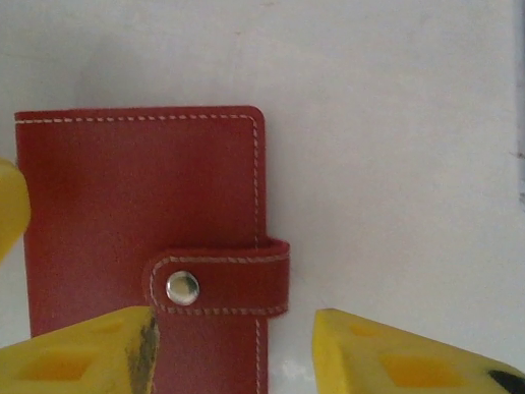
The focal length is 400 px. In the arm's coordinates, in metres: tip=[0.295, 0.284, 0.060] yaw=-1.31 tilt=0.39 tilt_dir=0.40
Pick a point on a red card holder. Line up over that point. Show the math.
Red card holder: pixel (144, 204)
Going straight down, the gripper lands at: (239, 290)
Gap right in the image ≈ -0.028 m
Gap up in the image ≈ 0.025 m
Image right, in the arm's axes = (cos(yaw), sin(yaw)) = (cos(-1.31), sin(-1.31)) = (0.258, -0.966)
Image up, in the arm's axes = (-sin(yaw), cos(yaw)) = (0.966, 0.258)
Move = gap right · image right + gap up · image up = -0.028 · (0.258, -0.966) + 0.025 · (0.966, 0.258) = (0.017, 0.033) m
New position = tip + move = (0.295, 0.284) + (0.017, 0.033) = (0.312, 0.317) m
Length of the move = √(0.017² + 0.033²) = 0.037 m
Lined up already (within 0.02 m)? 0.037 ≥ 0.02, so no
